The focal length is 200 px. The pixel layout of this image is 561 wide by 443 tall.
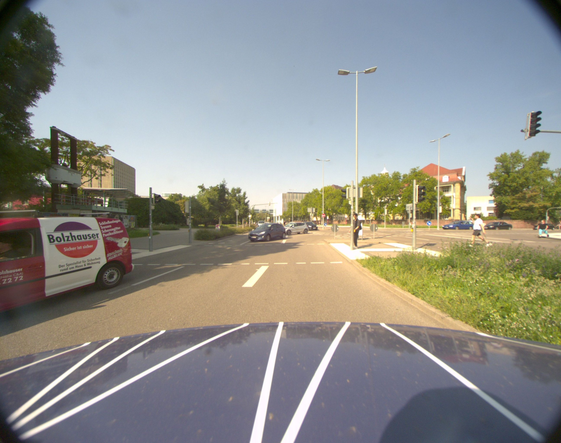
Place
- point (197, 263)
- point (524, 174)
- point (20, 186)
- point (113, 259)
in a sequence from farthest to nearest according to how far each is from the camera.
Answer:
point (524, 174) → point (20, 186) → point (197, 263) → point (113, 259)

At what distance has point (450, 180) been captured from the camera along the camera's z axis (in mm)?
67559

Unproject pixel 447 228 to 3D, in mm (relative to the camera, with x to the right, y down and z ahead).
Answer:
(24834, 693, 29401)

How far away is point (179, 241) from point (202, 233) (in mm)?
1920

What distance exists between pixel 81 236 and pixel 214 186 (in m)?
53.3

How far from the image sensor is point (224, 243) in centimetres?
1590

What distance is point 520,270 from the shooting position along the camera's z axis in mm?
4242

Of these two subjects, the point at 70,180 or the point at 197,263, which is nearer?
the point at 197,263

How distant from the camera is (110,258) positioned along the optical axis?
15.8ft

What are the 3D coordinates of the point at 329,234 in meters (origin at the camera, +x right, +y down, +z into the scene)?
(5.49, 1.25, 22.82)

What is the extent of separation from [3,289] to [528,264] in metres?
9.79

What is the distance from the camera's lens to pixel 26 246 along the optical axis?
3716 millimetres

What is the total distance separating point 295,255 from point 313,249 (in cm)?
200

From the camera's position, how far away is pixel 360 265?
21.2 ft

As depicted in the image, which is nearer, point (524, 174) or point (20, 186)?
point (20, 186)

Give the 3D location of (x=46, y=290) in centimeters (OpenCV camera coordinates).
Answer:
(-436, 124, 365)

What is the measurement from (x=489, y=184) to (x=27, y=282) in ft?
313

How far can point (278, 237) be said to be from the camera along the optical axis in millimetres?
16987

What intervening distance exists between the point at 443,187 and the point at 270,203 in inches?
2579

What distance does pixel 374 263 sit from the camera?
6.47 metres

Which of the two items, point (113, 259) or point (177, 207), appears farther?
point (177, 207)

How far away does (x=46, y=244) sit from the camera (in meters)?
3.79

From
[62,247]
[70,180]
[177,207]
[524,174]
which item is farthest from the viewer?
[524,174]
